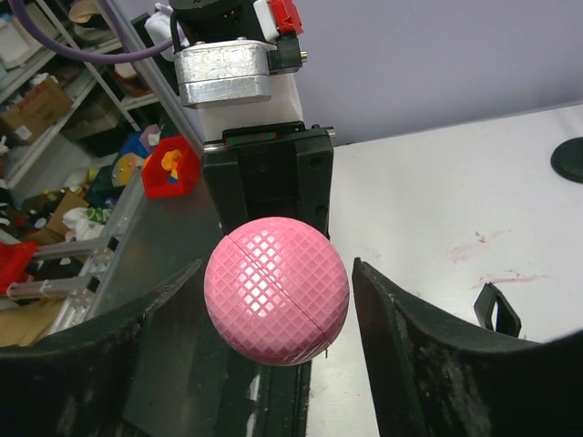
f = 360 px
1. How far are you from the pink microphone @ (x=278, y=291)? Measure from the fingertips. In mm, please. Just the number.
32
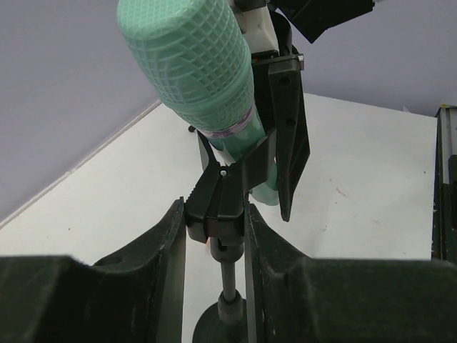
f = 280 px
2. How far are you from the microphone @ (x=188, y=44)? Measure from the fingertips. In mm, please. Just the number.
84
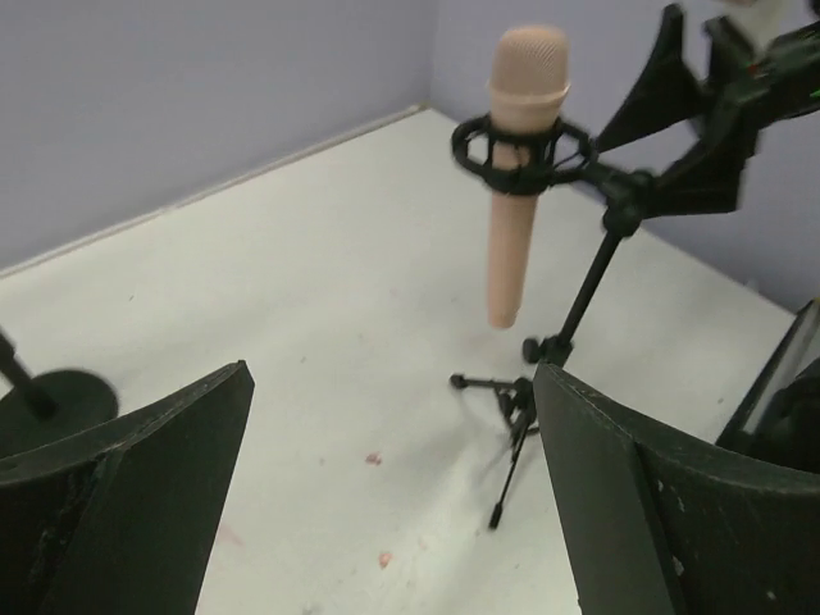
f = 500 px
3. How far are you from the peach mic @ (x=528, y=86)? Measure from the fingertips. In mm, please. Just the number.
218
